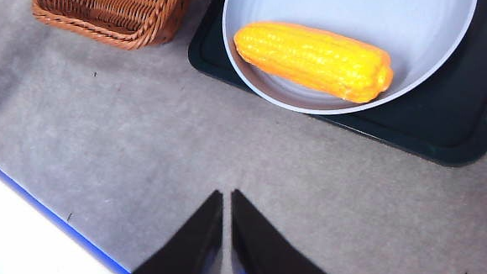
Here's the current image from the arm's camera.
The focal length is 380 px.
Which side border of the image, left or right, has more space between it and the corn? Left.
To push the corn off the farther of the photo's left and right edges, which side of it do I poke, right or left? Right.
